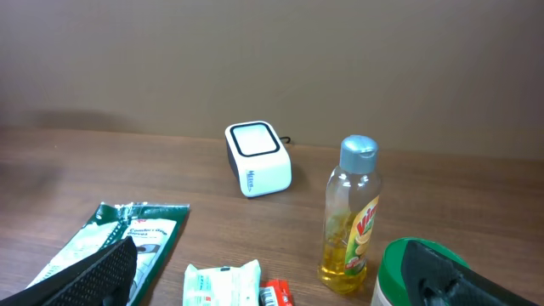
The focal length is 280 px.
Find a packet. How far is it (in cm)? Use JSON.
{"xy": [223, 286], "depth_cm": 27.0}
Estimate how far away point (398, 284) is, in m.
0.18
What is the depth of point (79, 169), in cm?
54.3
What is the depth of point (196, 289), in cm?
26.7
